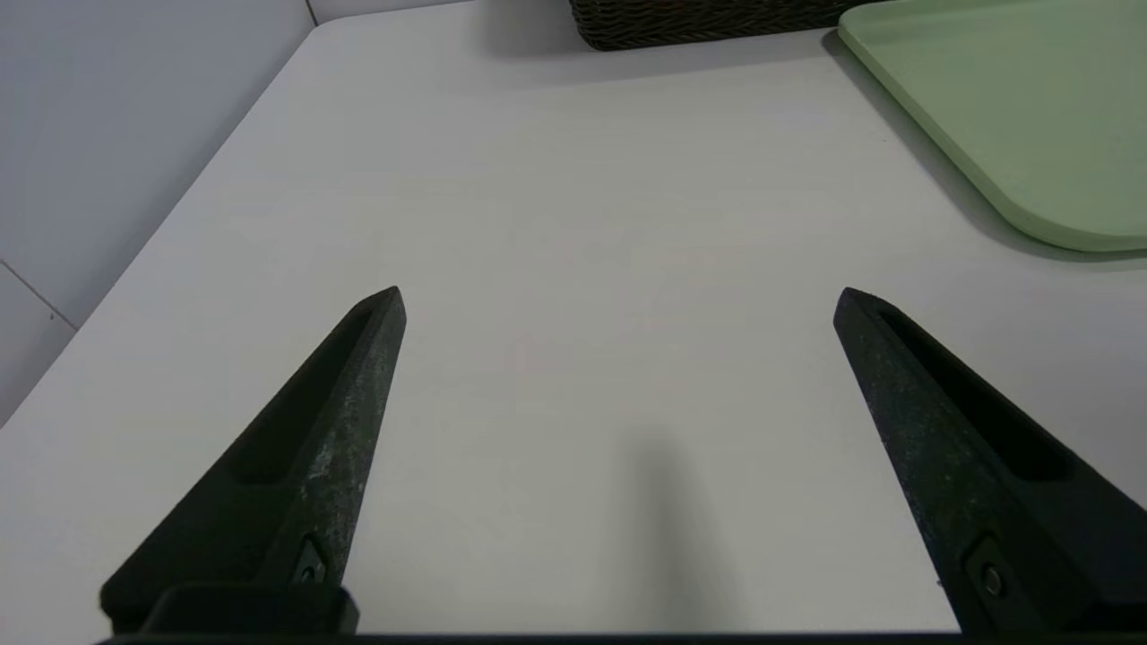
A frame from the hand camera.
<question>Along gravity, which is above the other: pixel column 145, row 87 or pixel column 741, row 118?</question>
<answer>Pixel column 145, row 87 is higher.</answer>
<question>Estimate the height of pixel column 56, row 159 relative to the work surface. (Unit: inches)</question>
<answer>It's 2 inches up.</answer>
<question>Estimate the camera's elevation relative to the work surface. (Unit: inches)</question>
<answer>It's 7 inches up.</answer>
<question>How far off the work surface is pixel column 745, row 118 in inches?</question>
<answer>It's 0 inches up.</answer>
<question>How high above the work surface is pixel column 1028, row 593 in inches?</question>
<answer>It's 4 inches up.</answer>
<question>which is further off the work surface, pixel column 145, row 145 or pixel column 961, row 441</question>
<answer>It's pixel column 961, row 441.</answer>
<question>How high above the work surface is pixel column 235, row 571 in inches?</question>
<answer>It's 5 inches up.</answer>
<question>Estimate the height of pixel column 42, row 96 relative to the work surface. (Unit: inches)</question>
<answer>Its height is 3 inches.</answer>
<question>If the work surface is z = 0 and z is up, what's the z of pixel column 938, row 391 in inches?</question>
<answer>Its height is 4 inches.</answer>
